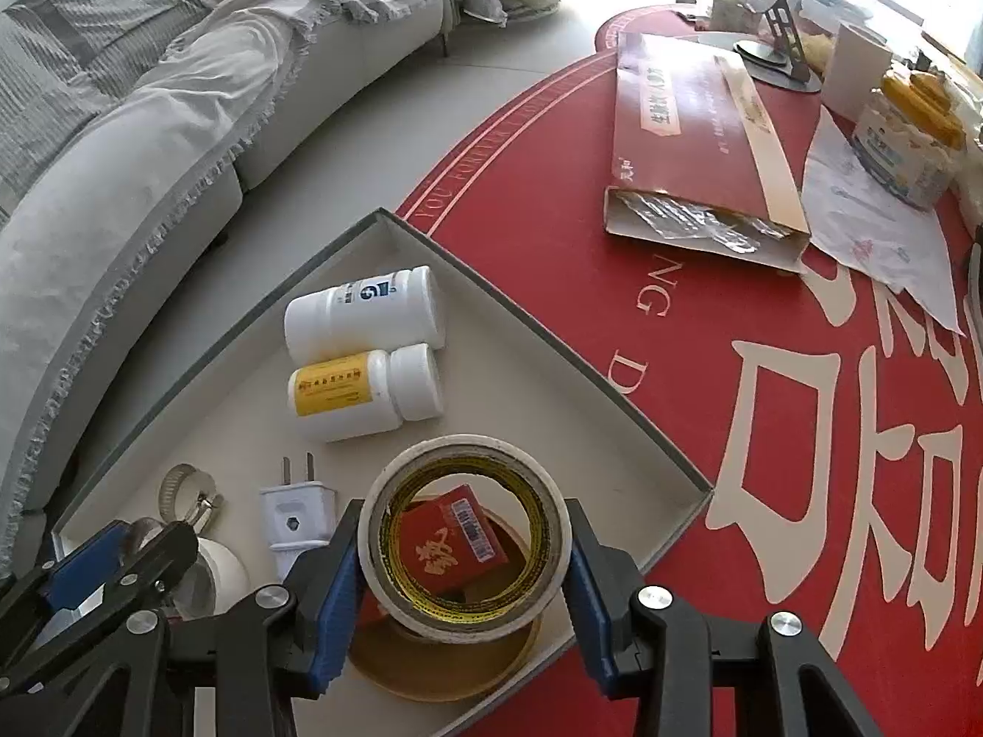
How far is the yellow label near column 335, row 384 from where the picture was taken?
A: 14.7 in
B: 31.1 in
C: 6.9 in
C: 6.9 in

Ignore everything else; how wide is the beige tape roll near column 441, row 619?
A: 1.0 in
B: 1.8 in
B: 1.8 in

